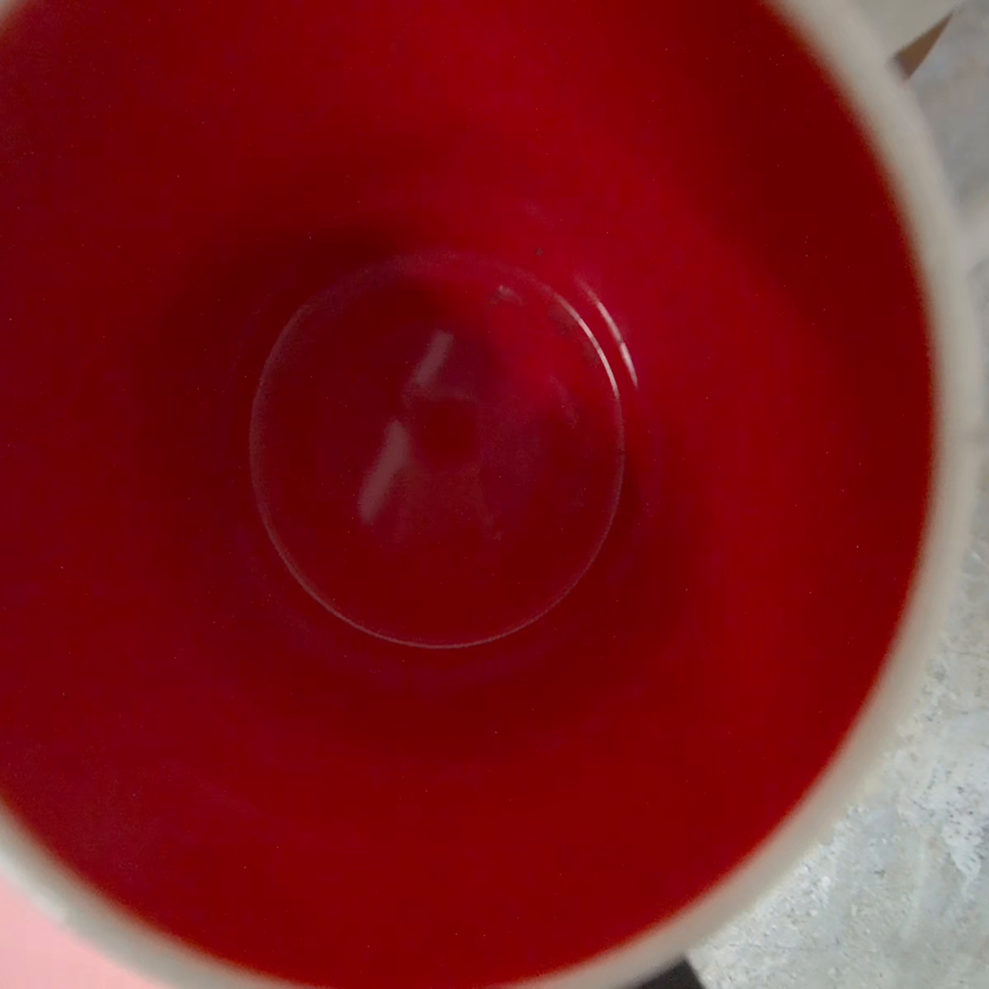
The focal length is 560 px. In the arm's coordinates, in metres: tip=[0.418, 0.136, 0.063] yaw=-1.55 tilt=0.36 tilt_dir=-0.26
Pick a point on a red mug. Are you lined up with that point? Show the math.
Red mug: pixel (392, 376)
Where the gripper would land: (474, 727)
Gap right in the image ≈ -0.017 m
Gap up in the image ≈ 0.078 m
Image right, in the arm's axes = (cos(yaw), sin(yaw)) = (cos(-1.55), sin(-1.55)) = (0.021, -1.000)
Image up, in the arm's axes = (-sin(yaw), cos(yaw)) = (1.000, 0.021)
Move = gap right * image right + gap up * image up = -0.017 * (0.021, -1.000) + 0.078 * (1.000, 0.021) = (0.078, 0.019) m
Goal = tip + move = (0.418, 0.136) + (0.078, 0.019) = (0.496, 0.155) m
Distance to move = sqrt(0.078^2 + 0.019^2) = 0.080 m
Lined up (within 0.02 m)? 0.080 >= 0.02, so no
